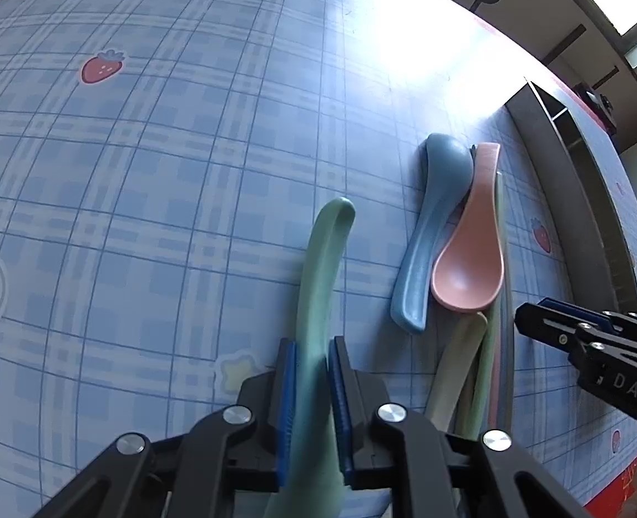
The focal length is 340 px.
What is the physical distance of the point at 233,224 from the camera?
141mm

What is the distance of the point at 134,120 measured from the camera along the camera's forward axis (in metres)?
0.139

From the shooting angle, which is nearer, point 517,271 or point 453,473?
point 453,473

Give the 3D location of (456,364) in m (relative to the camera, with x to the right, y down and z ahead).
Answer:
(0.067, 0.050, 0.149)

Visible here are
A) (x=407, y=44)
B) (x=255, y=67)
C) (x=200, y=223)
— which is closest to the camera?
(x=200, y=223)

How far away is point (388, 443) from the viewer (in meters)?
0.069

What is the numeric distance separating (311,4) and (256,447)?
0.306 meters

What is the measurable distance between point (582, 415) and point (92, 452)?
1.040 feet

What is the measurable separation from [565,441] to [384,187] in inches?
8.92

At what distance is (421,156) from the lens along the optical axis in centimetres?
20.3

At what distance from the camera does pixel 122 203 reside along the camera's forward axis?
12.6cm

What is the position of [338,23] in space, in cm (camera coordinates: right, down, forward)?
(1.8, -19.3, 23.2)

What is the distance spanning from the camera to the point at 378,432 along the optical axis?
0.235 feet

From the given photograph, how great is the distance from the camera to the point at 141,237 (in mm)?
124

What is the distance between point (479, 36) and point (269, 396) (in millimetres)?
498

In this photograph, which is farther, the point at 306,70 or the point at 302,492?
the point at 306,70

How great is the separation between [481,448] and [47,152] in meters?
0.195

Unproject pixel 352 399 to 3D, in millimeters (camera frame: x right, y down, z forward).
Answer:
(9, 36, 83)

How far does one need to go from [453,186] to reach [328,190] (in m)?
0.076

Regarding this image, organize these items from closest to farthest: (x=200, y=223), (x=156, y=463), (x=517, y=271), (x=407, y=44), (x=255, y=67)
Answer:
(x=156, y=463), (x=200, y=223), (x=255, y=67), (x=517, y=271), (x=407, y=44)

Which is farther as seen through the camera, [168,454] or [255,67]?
[255,67]

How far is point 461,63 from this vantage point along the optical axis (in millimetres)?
290

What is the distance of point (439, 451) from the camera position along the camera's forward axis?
0.200 ft
